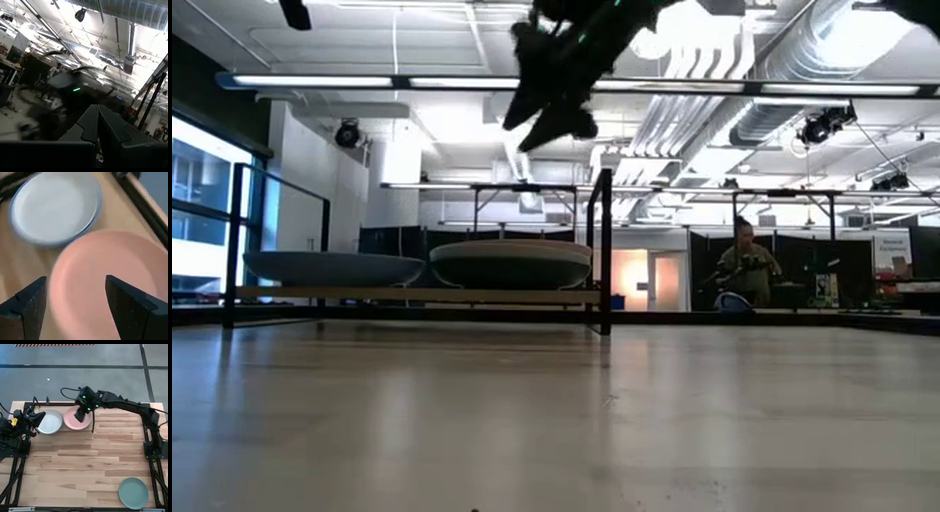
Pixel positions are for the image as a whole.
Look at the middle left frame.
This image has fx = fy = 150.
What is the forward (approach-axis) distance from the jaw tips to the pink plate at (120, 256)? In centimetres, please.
13.8
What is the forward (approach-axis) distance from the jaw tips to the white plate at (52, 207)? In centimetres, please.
24.3
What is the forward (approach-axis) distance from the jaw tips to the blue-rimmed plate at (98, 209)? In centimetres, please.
20.1
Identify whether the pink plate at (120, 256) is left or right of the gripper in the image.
right
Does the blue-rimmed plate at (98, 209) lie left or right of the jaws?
right
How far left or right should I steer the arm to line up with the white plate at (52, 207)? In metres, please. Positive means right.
-0.031
